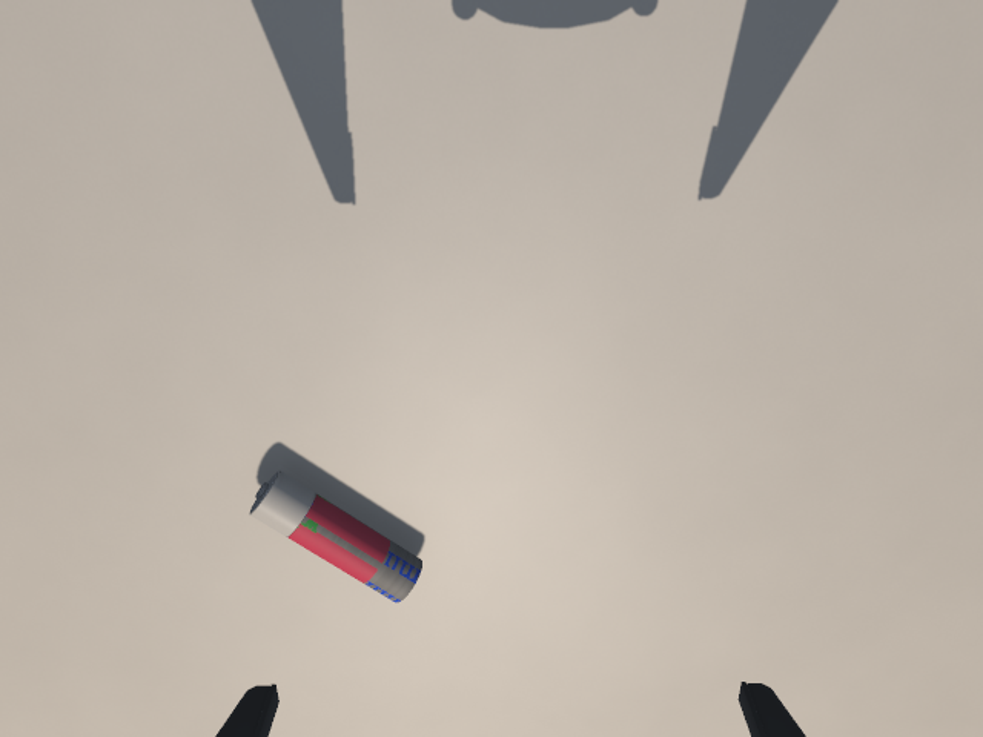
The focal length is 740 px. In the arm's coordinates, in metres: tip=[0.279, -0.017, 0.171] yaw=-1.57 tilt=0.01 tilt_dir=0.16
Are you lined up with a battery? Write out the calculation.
Battery: pixel (337, 536)
Where the gripper would land: (504, 426)
Gap right in the picture ≈ -0.047 m
Gap up in the picture ≈ -0.027 m
Picture right, in the arm's axes = (cos(yaw), sin(yaw)) = (cos(-1.57), sin(-1.57)) = (0.001, -1.000)
Picture up, in the arm's axes = (-sin(yaw), cos(yaw)) = (1.000, 0.001)
Move = gap right × picture right + gap up × picture up = -0.047 × (0.001, -1.000) + (-0.027) × (1.000, 0.001) = (-0.027, 0.047) m
Goal = tip + move = (0.279, -0.017) + (-0.027, 0.047) = (0.252, 0.030) m
Length of the move = √((-0.027)² + 0.047²) = 0.054 m
Lined up (within 0.02 m)? 0.054 ≥ 0.02, so no
